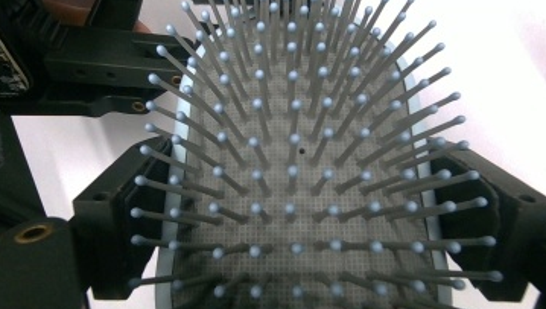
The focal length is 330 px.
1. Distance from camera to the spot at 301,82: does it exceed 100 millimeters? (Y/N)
N
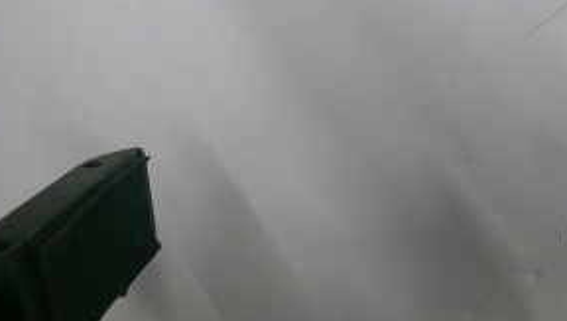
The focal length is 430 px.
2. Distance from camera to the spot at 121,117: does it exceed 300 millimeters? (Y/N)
N
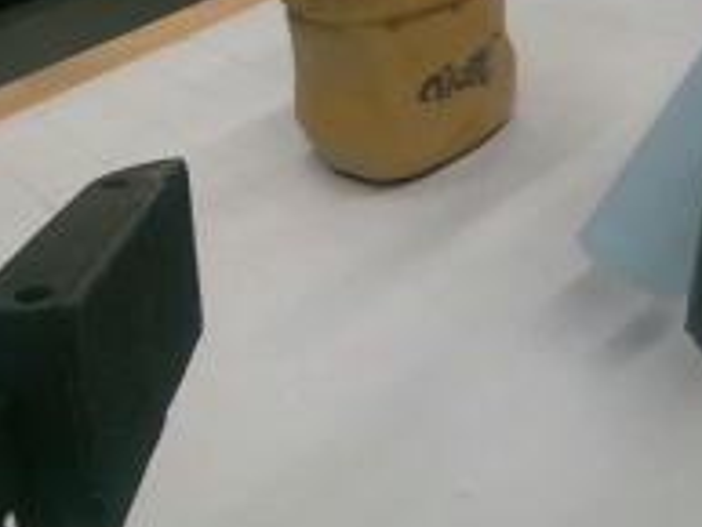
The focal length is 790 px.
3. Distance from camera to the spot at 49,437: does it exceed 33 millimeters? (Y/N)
Y
